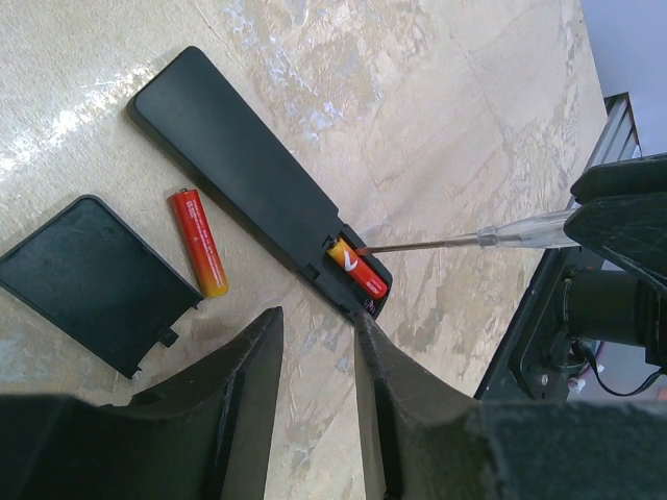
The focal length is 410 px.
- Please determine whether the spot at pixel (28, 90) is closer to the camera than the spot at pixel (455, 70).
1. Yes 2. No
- 1. Yes
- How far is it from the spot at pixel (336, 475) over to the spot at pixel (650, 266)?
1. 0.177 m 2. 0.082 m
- 1. 0.177 m
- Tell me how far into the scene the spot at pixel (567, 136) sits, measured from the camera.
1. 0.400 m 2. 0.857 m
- 1. 0.400 m
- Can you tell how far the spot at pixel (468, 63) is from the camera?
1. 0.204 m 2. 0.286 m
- 2. 0.286 m
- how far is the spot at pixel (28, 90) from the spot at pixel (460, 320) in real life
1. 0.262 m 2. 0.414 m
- 1. 0.262 m
